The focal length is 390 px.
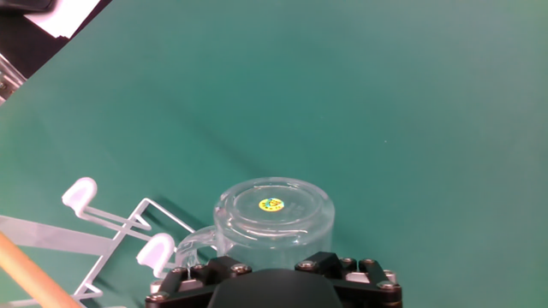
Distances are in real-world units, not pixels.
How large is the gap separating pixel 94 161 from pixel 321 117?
27.8 cm

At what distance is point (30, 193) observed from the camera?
46.8 centimetres

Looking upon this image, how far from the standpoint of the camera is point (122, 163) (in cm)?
46.3

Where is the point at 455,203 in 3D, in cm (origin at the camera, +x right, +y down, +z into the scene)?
(18.2, 4.5, 39.7)

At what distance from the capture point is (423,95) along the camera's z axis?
43.5 centimetres

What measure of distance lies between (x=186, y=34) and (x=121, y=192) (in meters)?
0.22

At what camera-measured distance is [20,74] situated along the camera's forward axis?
1.693 feet

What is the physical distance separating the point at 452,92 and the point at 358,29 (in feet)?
0.44

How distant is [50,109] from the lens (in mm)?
498

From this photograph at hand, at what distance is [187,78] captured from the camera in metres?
0.48

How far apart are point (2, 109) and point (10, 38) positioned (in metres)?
0.11

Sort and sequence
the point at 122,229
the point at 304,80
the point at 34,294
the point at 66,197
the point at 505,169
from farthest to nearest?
the point at 304,80, the point at 122,229, the point at 505,169, the point at 66,197, the point at 34,294

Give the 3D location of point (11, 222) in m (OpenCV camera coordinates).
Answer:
(-0.194, 0.046, 0.283)

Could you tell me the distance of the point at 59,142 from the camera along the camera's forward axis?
483mm

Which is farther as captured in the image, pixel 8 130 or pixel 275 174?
pixel 8 130

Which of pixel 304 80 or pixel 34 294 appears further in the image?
pixel 304 80

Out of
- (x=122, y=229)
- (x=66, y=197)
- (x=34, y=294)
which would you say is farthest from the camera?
(x=122, y=229)

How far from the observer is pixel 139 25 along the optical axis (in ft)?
1.70

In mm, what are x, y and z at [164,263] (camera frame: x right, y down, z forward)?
(-73, 68, 253)

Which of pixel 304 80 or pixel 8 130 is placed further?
pixel 8 130

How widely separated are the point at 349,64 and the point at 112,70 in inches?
11.92

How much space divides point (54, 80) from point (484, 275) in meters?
0.56

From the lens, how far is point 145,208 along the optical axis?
1.446ft
